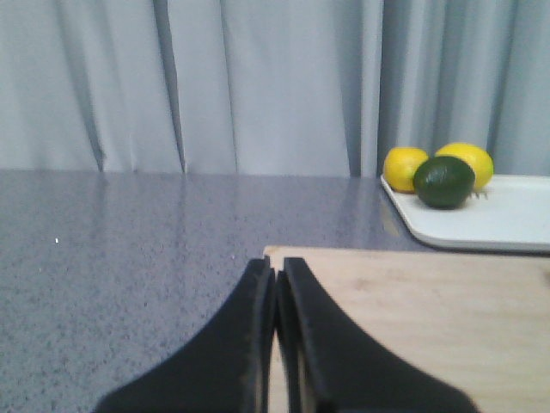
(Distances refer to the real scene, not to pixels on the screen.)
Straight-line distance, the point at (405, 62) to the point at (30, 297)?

59.7 cm

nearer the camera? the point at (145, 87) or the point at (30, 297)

the point at (30, 297)

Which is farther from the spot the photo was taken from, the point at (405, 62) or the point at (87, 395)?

the point at (405, 62)

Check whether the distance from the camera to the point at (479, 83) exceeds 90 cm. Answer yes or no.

no

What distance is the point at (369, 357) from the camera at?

6.9 cm

